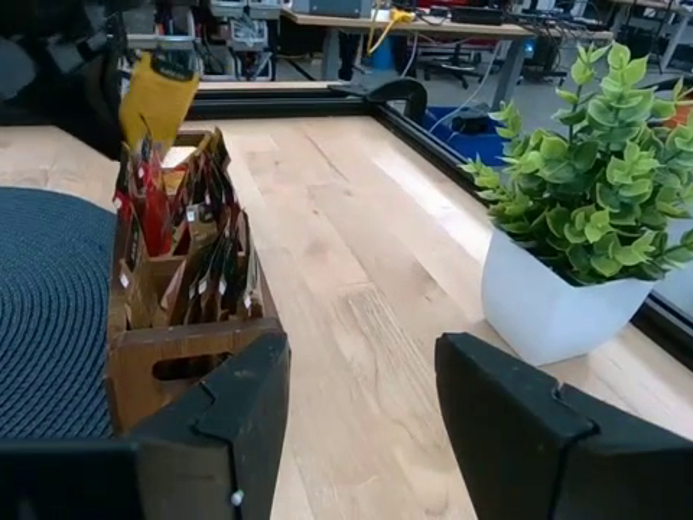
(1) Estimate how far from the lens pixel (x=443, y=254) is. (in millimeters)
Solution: Around 381 mm
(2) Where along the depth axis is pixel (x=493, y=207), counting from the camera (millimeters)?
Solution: Around 270 mm
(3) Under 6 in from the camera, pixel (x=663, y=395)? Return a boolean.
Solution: False
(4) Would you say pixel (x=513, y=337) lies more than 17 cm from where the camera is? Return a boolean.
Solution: True
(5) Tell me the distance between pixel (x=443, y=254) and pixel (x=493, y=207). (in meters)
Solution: Around 0.114 m
